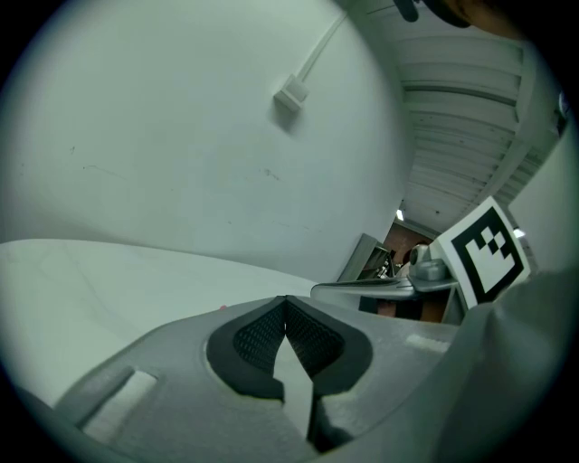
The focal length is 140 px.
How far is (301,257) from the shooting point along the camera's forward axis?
69.0 centimetres

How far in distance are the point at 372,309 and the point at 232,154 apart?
43.2cm

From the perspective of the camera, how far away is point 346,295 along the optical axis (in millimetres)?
104

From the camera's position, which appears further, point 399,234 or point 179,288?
point 399,234

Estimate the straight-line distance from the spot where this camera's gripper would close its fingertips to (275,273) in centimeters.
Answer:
40.2

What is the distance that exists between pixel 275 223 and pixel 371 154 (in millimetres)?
772

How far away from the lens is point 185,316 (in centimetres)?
19.4

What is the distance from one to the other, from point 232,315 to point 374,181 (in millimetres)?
1122

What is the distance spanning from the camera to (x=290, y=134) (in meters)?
0.406

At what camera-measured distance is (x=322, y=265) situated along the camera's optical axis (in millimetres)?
854

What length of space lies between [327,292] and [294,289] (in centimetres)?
35.7

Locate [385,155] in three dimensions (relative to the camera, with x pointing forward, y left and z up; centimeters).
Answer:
(85.7, -77.0, 57.8)

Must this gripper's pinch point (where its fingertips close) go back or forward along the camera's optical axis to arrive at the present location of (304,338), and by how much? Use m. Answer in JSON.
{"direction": "back", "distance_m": 0.036}

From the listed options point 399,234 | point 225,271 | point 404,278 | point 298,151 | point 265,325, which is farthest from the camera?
point 399,234

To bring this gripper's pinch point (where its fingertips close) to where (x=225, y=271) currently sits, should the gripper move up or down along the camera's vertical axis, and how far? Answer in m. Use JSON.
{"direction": "down", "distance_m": 0.073}

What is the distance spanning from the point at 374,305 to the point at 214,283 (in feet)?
1.145

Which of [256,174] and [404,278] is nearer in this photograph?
[404,278]

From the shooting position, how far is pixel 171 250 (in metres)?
0.330

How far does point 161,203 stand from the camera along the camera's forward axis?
279 millimetres

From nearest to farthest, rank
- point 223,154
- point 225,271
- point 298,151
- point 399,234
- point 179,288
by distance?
point 179,288, point 223,154, point 225,271, point 298,151, point 399,234

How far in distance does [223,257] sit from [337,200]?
59.9cm

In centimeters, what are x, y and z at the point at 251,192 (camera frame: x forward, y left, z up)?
(41.8, 11.3, 11.9)

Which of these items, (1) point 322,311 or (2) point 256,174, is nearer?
(1) point 322,311

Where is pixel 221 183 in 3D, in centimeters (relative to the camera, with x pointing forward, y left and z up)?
(35.4, 18.8, 13.2)

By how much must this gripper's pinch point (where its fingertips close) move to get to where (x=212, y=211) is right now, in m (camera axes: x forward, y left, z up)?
(0.259, 0.229, 0.107)

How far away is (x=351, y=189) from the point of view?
2.380ft

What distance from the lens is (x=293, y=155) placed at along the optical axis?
17.54 inches
